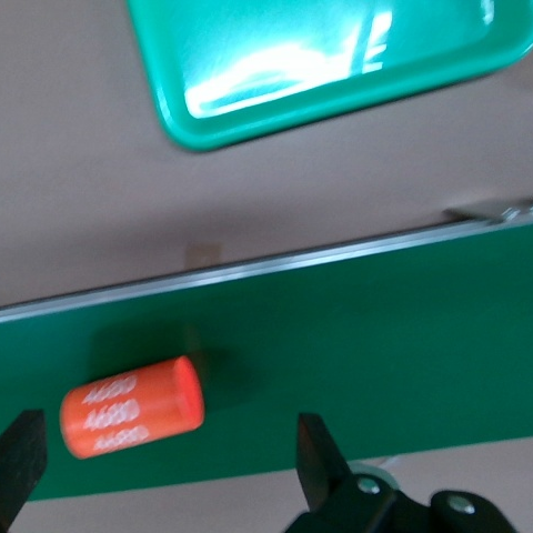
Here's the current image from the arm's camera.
In the wrist camera's image, what's the vertical gap between the conveyor belt and the gripper's pointing direction in cm? Count down as positive. -1.2
How far does the hand have to reach forward to get level with the orange cylinder in cm? 8.7
To get the tool pointing straight at the green tray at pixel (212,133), which way do I go and by how much in cm? Positive means right and down. (1.8, -13.6)
How far is it, along the gripper's heading, from the fingertips to the conveyor belt in cm? 10.7
